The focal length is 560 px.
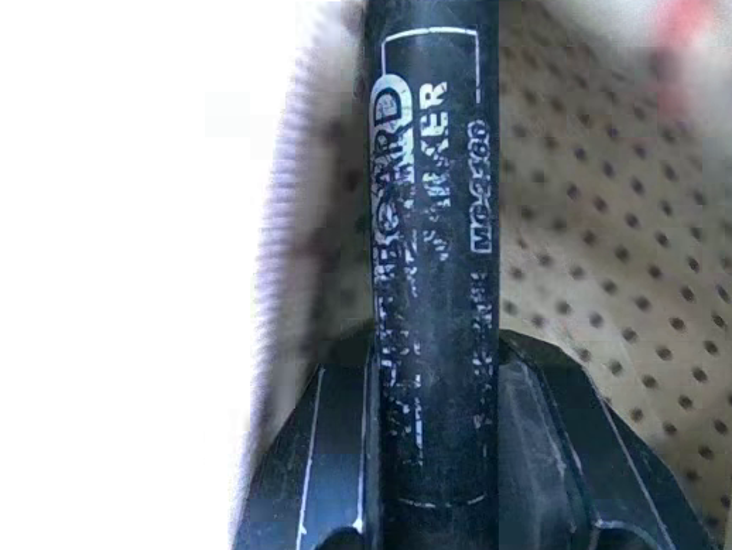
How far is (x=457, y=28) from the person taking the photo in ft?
0.245

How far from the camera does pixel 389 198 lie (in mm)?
77

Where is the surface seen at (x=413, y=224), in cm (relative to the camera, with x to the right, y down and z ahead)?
(0.6, -0.7, 7.7)

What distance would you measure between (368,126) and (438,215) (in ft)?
0.059

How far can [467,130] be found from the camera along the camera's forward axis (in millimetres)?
76

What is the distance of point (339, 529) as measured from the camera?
0.189ft

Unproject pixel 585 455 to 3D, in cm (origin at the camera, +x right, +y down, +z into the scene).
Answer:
(2.5, 2.1, 6.3)

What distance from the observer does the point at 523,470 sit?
0.220ft

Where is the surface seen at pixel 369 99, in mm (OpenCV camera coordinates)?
(1, -24, 78)

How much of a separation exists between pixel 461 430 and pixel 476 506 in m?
0.012

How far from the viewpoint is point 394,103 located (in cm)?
7.6

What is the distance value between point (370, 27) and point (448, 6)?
0.035 feet

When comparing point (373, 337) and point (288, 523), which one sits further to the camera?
point (373, 337)

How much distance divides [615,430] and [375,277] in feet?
0.122

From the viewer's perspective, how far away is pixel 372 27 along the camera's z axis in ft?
0.253

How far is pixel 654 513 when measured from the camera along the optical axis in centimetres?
5.7

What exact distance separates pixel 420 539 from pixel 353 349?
29mm

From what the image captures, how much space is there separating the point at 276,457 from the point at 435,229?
0.119 ft

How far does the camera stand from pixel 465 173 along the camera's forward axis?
77 mm
